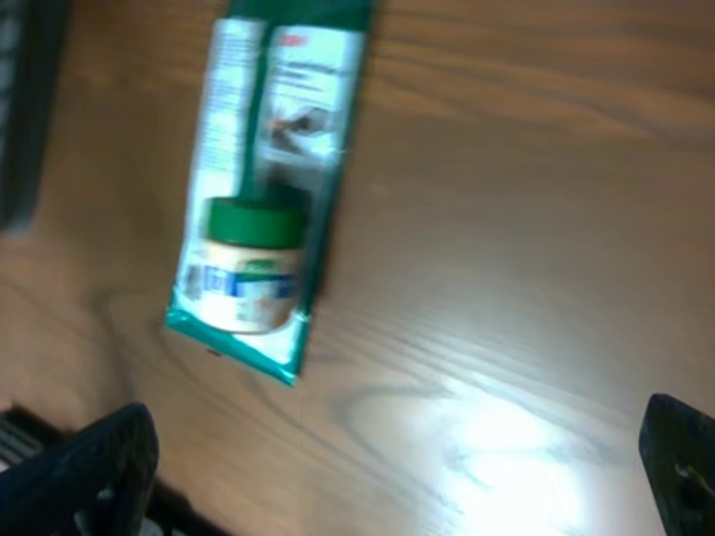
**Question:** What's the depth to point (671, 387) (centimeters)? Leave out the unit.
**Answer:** 25.5

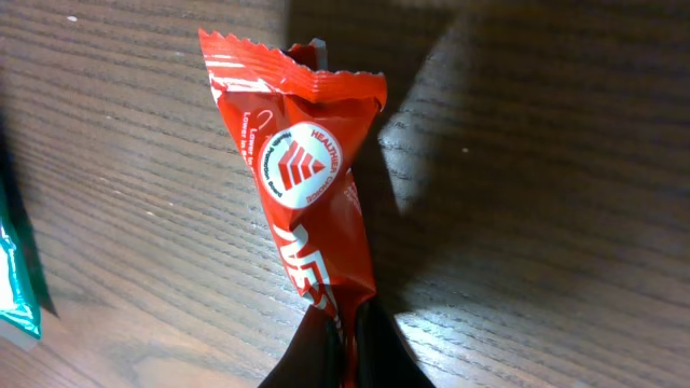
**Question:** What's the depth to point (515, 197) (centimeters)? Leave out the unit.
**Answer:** 7.2

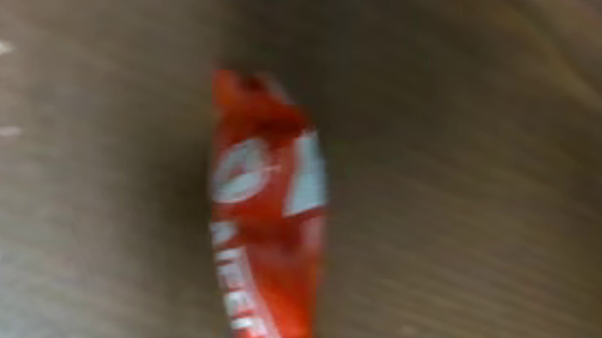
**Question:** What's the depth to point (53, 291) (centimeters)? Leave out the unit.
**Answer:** 15.8

